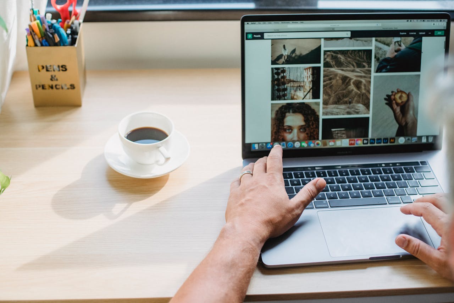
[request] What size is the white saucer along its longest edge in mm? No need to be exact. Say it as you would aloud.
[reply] One hundred thirty-seven millimetres
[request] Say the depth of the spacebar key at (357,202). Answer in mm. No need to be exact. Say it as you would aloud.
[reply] One thousand forty-seven millimetres
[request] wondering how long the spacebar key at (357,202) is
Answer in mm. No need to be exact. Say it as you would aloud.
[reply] Eighty-eight millimetres
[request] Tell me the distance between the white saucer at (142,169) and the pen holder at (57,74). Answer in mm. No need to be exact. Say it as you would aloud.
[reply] Two hundred eighty-one millimetres
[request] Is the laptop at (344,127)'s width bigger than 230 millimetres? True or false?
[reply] True
